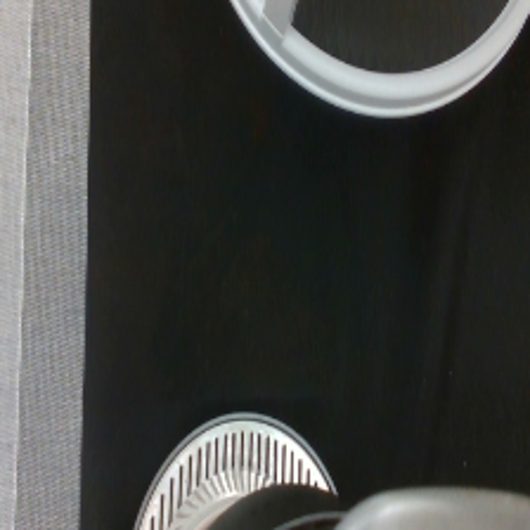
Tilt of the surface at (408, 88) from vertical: 88°
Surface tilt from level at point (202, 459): 6°
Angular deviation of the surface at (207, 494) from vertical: 29°
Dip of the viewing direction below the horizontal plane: 79°
